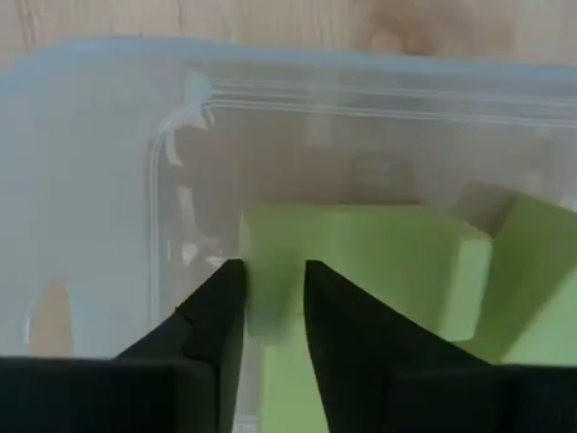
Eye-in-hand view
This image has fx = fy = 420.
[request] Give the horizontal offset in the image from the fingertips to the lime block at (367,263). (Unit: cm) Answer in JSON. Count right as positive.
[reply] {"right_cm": 2.9}
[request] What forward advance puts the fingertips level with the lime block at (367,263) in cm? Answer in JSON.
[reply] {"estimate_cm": 1.4}
